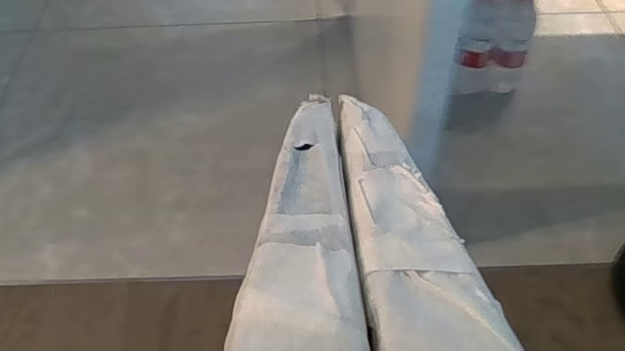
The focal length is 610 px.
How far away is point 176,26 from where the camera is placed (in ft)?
4.181

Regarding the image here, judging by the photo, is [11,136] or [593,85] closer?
[11,136]

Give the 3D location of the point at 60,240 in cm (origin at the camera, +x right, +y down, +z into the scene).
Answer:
(-38.6, 9.9, 90.7)

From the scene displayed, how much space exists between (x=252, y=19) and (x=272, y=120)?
0.322m

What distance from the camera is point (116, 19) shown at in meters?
1.295

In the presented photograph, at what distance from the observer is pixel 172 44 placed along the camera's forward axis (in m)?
1.234

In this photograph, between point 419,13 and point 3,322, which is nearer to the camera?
point 419,13

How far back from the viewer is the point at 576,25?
127.4 centimetres

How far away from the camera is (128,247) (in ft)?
2.961

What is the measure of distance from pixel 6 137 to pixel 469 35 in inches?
32.69

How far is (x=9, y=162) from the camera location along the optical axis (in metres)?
1.009

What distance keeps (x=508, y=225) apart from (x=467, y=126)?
0.214m

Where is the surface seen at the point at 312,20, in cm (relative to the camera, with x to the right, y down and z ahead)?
(-0.3, -33.2, 129.0)

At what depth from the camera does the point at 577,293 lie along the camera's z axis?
865 millimetres

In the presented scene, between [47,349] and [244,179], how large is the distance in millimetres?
384

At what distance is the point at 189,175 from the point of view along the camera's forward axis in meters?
0.999

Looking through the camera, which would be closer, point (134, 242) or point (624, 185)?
point (134, 242)

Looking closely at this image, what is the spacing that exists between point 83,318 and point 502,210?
0.641 metres

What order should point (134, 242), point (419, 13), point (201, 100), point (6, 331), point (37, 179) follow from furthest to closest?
point (201, 100), point (37, 179), point (134, 242), point (6, 331), point (419, 13)

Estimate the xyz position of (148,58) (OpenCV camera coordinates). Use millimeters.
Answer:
(-336, -236, 1201)

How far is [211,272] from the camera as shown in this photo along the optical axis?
2.878 feet

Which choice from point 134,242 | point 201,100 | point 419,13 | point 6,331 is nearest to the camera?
point 419,13

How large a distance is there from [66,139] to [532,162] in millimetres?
802
